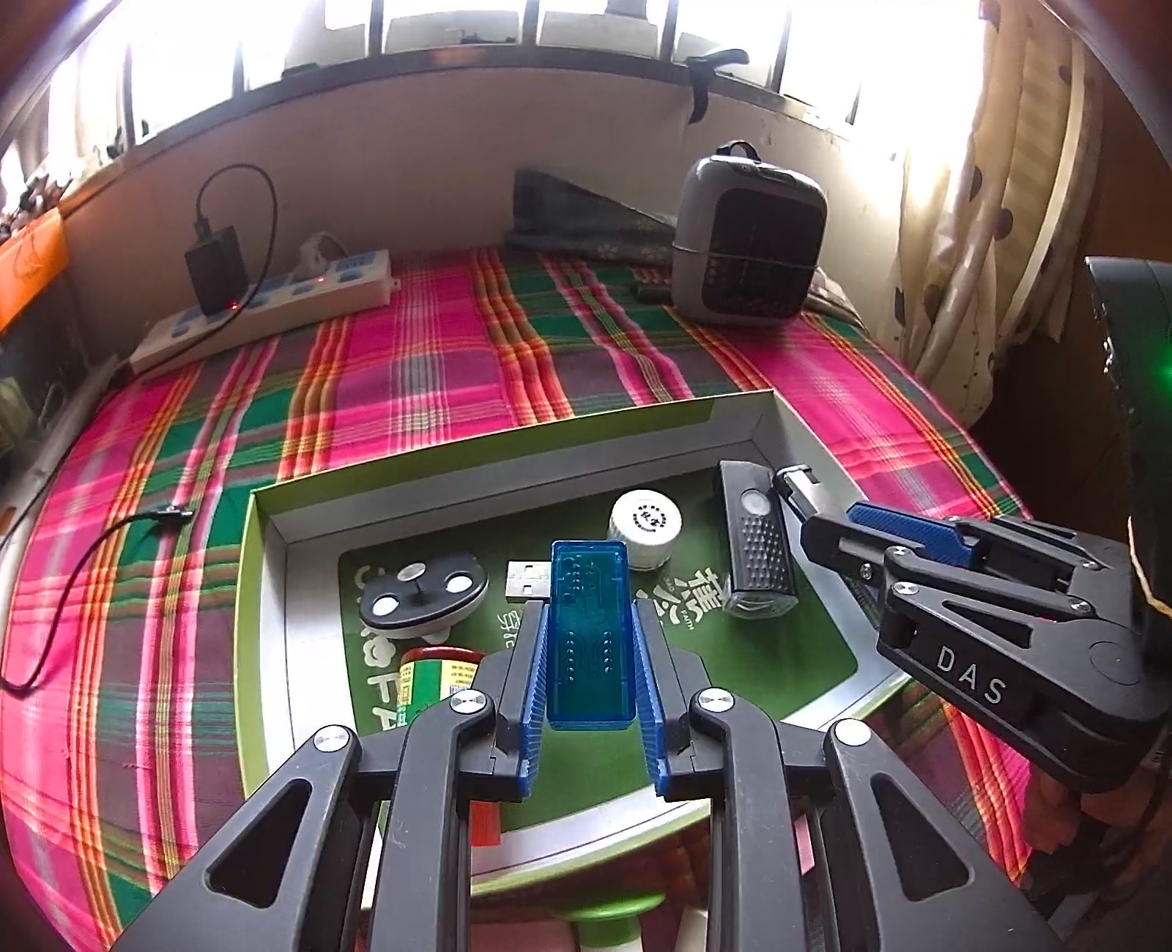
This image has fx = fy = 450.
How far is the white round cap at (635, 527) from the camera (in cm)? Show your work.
Actual span ≈ 2.6 cm
Edge pixels: (610, 517), (674, 542)
Span in pixels = √((674 − 610)² + (542 − 517)²) = 69 px
Depth = focal length × actual span / span in pixels = 450 × 2.6 / 69 = 17.0 cm
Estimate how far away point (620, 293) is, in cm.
34.2
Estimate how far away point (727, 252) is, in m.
0.27
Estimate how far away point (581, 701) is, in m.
0.10
